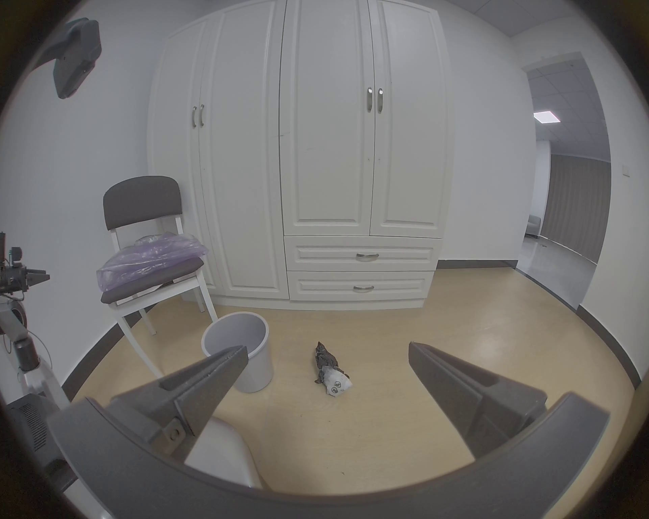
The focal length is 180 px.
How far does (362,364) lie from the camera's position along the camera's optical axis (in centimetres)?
66.2

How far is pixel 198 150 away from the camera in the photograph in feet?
2.071

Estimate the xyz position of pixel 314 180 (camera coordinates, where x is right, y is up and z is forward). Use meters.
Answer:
(-0.042, 0.332, 0.706)

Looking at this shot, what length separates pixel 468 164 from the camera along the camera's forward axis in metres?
1.092

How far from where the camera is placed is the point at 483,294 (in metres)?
1.063

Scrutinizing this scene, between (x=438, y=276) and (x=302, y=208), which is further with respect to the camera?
(x=438, y=276)

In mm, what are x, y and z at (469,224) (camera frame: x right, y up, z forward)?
(1316, 314, 1296)

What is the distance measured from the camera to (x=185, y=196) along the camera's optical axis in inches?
28.21

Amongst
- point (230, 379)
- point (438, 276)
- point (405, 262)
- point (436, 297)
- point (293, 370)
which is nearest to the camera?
point (230, 379)

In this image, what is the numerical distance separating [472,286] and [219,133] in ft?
6.414

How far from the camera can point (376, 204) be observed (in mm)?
743

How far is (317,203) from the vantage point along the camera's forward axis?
29.30 inches

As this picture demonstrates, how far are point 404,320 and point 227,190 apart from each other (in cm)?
112.0

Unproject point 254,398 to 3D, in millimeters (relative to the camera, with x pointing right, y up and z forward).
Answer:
(-253, -503, 506)

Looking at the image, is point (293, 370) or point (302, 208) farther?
point (302, 208)

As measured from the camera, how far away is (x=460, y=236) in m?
1.345

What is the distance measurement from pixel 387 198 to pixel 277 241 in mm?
540

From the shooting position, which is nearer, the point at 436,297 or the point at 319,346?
the point at 319,346

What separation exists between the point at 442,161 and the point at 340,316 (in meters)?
0.933

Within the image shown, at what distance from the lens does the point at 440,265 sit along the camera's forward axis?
1461 millimetres

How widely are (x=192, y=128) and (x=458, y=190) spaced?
1.837 m

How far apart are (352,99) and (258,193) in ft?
1.862

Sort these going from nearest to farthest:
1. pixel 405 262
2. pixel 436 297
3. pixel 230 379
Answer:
pixel 230 379 → pixel 405 262 → pixel 436 297
